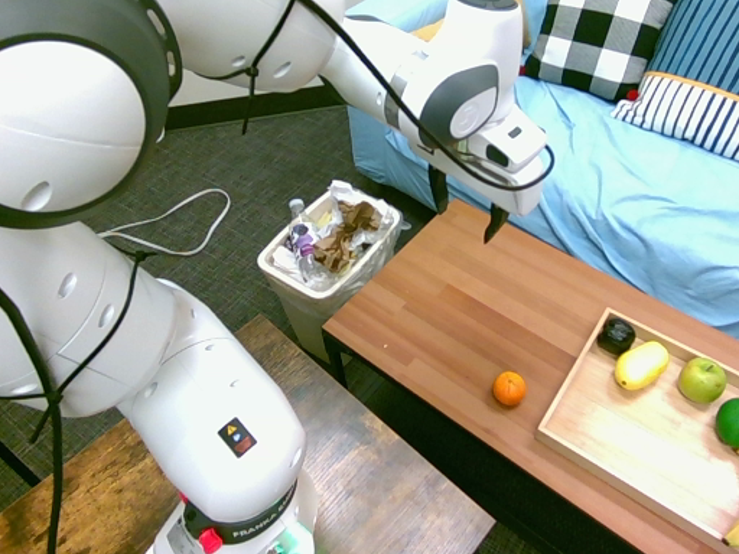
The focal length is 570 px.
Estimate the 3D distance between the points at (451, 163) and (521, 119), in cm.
12.2
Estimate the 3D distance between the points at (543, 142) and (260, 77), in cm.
39.5
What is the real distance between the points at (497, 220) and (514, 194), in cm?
7.6
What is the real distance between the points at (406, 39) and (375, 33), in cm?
3.4
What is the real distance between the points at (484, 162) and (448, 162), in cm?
6.4
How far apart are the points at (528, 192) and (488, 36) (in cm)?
20.4
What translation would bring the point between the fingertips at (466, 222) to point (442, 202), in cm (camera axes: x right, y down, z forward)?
-3.7, -3.0, -0.3
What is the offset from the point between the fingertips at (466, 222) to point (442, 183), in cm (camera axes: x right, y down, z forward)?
-3.8, -5.6, -2.9
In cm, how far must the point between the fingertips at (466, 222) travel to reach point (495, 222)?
7.4
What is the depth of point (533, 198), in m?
0.72
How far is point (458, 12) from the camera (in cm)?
58.4
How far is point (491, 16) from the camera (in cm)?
57.7
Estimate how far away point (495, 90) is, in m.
0.60
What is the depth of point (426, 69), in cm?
56.6
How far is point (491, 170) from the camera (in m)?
0.73
